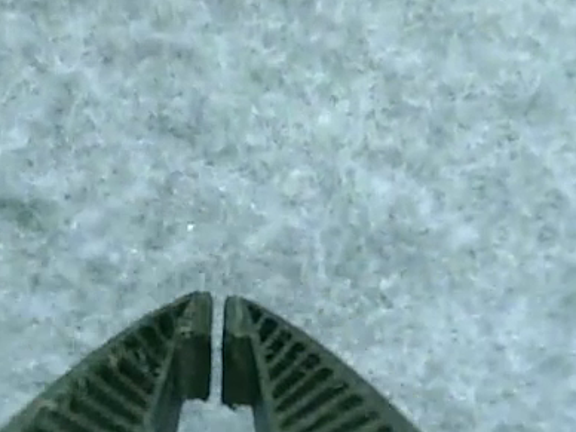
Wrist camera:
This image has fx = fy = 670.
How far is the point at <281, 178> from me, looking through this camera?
14.2 centimeters or so.
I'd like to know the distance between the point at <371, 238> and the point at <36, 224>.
Roughly 7.1 centimeters.
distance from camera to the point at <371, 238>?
Somewhere near 14.0 centimeters.
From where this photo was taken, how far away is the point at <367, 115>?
About 14.3 centimeters.
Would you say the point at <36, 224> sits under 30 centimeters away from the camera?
Yes.
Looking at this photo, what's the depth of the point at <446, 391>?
Estimated at 13.7 centimeters.
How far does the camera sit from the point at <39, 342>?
Somewhere near 13.9 centimeters.
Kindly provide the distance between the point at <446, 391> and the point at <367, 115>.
Close to 5.9 centimeters.
